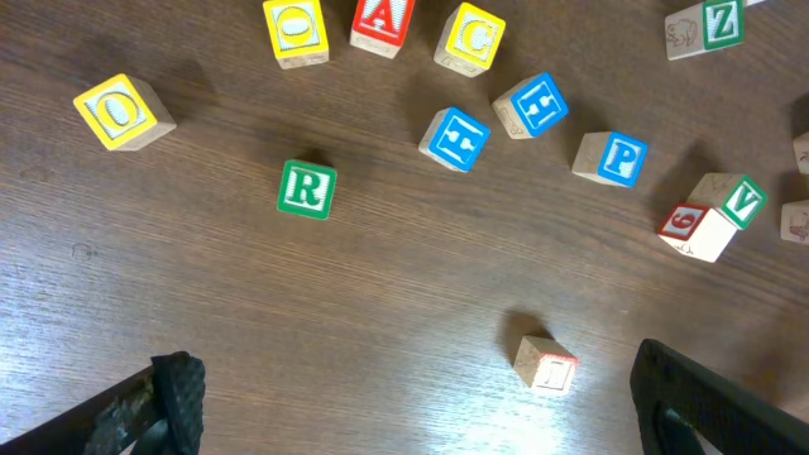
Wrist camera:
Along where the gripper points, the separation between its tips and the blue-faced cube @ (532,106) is 19.2 centimetres.
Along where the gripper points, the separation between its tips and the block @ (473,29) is 19.7 centimetres.
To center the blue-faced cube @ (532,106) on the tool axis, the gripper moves 8.0 centimetres right and 2.8 centimetres up.
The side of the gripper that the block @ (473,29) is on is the right.
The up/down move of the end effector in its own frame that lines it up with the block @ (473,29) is 7.1 centimetres up.
